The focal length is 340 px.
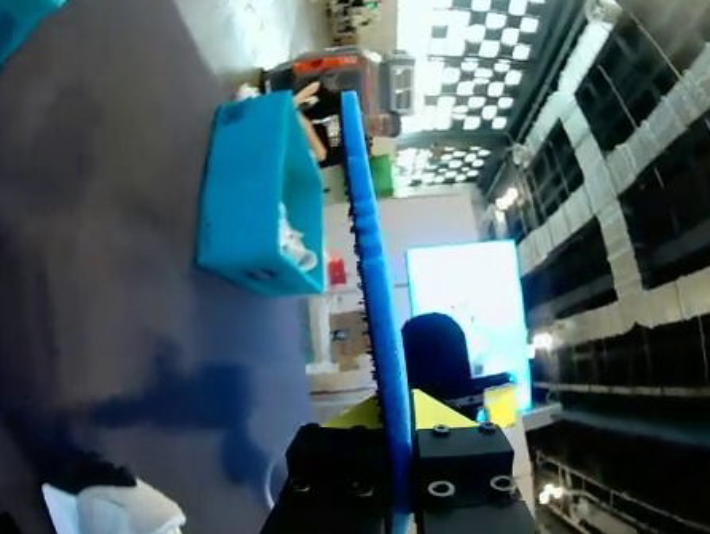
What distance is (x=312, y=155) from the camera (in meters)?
0.757

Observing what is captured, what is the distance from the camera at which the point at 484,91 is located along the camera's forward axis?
6947 millimetres

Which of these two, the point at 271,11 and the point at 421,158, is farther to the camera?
the point at 421,158

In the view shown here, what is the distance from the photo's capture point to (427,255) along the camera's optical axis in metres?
1.849

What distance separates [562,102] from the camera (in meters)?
5.548

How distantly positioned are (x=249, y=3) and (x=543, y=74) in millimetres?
7059

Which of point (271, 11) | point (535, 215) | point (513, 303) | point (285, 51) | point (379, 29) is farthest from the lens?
point (535, 215)

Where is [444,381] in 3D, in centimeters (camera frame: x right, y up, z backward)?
(7.6, -10.1, -27.4)

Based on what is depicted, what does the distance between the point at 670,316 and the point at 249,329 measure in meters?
5.581

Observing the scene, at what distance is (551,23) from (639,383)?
7682mm

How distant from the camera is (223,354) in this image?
531 millimetres

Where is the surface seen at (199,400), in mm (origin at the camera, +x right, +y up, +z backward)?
(-230, -190, -425)

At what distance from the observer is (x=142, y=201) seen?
34.5 cm

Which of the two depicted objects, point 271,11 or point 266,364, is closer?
point 266,364

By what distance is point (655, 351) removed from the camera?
150.87 inches

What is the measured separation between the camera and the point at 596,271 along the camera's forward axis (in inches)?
207.49

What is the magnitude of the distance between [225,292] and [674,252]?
19.890 ft

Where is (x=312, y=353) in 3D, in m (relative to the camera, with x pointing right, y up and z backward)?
(-0.256, -0.502, -1.929)

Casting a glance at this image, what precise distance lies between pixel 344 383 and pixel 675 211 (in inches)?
217.40

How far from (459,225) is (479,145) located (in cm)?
633.4

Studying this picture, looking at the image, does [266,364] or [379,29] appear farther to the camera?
[379,29]

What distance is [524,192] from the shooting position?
7.393 metres

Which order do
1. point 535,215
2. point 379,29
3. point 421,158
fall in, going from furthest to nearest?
point 421,158 > point 535,215 > point 379,29
